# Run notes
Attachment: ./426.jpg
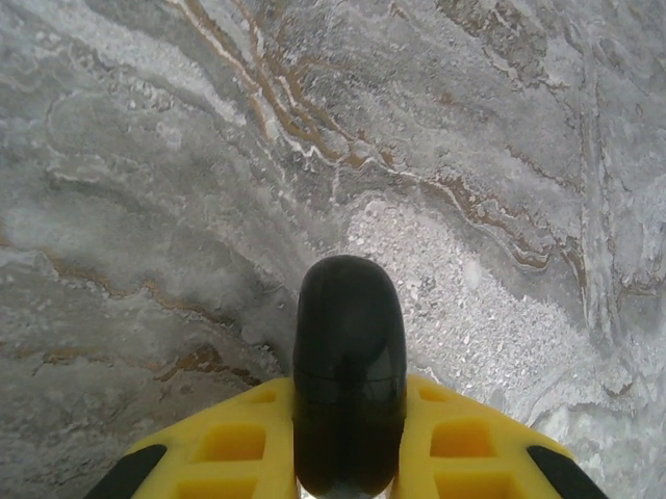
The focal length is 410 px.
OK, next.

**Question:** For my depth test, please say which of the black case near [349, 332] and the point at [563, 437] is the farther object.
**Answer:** point at [563, 437]

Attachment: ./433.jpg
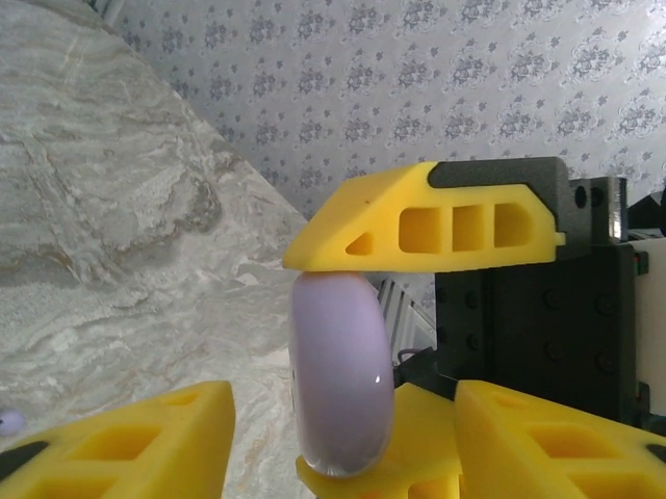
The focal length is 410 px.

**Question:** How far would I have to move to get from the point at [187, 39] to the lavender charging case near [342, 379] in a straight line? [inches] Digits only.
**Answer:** 31.7

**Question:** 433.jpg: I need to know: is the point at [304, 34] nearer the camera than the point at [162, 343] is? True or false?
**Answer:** False

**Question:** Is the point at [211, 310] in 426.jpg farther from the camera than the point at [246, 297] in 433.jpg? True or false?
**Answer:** False

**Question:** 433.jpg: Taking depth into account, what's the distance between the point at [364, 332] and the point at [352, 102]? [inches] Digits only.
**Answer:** 26.6

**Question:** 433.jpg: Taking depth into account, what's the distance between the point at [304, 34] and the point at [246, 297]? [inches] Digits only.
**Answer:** 17.7

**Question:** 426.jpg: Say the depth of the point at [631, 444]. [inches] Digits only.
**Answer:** 9.3

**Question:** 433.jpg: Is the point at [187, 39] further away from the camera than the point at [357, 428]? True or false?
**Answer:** True

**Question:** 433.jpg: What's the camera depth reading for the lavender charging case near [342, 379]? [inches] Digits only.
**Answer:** 3.1

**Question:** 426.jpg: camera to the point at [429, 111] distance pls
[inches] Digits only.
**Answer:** 6.5

